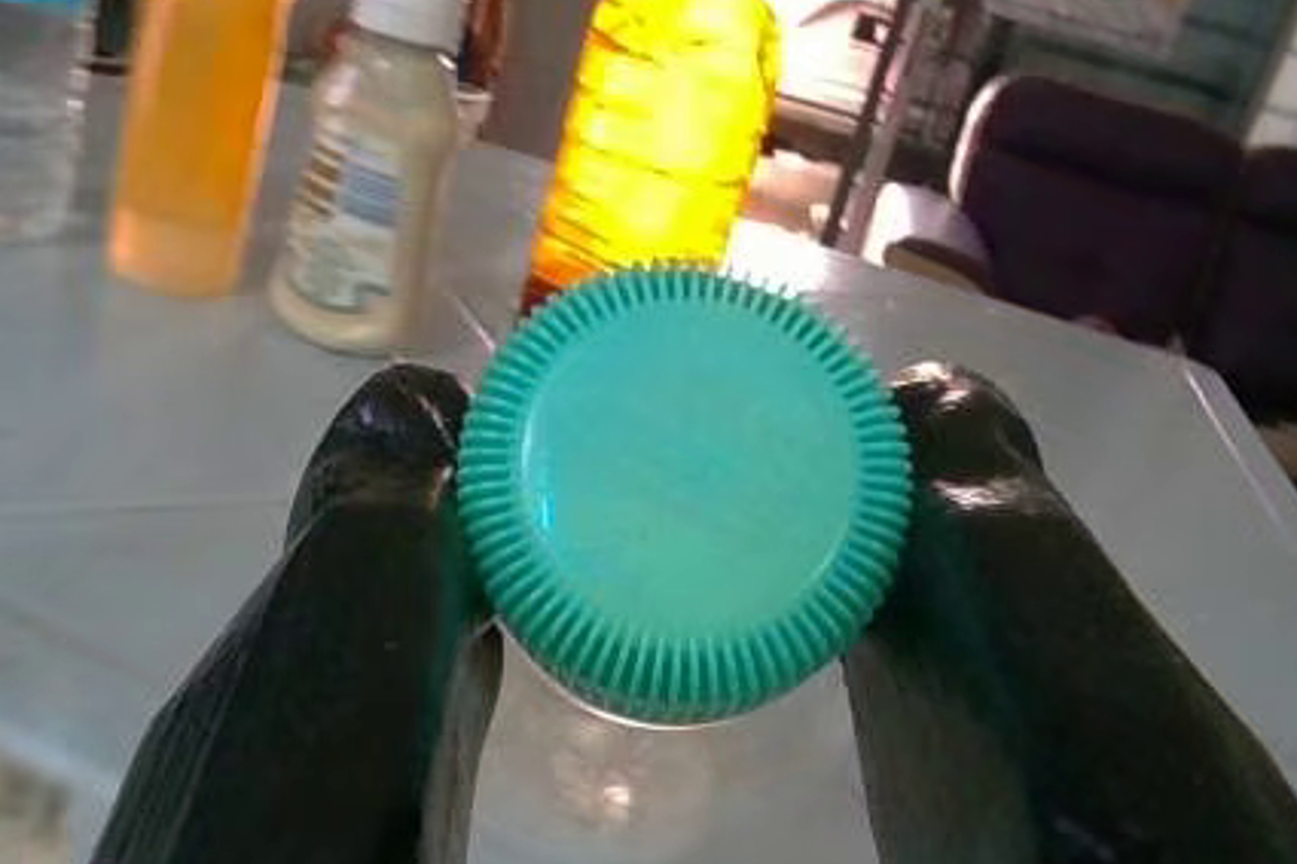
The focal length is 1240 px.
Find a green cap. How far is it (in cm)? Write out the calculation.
Position in the image: (682, 447)
Opposite edges: (520, 328), (841, 649)
Apparent size = √((841 - 520)² + (649 - 328)²) = 454 px
Physical size ≈ 3.0 cm
Distance from the camera = focal length · physical size / apparent size = 1240 · 3.0 / 454 = 8.2 cm
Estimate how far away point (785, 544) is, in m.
0.081
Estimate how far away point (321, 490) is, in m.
0.085
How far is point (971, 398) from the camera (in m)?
0.089
